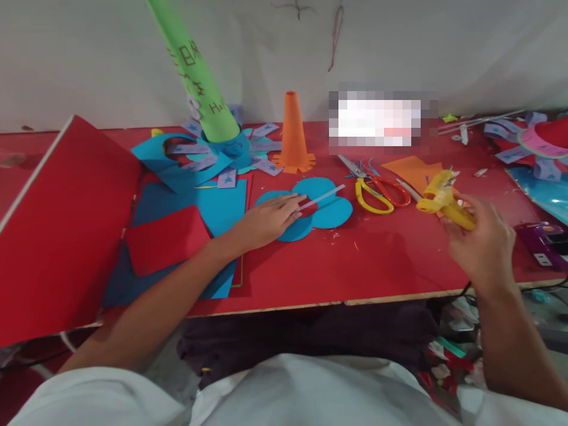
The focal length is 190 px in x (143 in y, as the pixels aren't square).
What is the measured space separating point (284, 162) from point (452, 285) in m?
0.454

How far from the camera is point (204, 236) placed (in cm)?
36.4

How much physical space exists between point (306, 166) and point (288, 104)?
17.5 cm

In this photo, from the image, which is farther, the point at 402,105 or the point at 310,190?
the point at 402,105

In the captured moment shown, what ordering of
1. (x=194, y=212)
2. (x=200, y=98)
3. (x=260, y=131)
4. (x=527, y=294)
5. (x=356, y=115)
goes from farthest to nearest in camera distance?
(x=527, y=294)
(x=356, y=115)
(x=260, y=131)
(x=194, y=212)
(x=200, y=98)

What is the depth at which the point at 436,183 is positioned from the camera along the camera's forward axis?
0.883 feet

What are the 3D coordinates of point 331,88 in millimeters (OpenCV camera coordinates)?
(106, -358, 406)

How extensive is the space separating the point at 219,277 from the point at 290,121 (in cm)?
34.6

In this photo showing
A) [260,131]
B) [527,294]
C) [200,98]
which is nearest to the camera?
[200,98]

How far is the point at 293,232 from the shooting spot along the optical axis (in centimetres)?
34.6

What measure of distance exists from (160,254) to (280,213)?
23.4 cm

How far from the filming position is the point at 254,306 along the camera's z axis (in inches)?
12.03

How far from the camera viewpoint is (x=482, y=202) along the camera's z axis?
23.0 cm

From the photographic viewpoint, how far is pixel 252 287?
0.317 metres

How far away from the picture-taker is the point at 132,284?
331 mm

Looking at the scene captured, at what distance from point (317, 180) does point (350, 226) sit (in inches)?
5.50

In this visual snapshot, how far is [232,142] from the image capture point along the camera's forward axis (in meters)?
0.413

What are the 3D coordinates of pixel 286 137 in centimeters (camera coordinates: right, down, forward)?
(0.6, -17.9, 34.1)

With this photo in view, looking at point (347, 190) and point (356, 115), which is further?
point (356, 115)

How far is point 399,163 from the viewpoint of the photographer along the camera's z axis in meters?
0.419

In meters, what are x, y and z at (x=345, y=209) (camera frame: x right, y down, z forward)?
(0.115, -0.008, 0.339)

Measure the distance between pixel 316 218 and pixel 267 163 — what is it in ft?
0.681

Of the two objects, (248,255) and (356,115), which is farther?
(356,115)
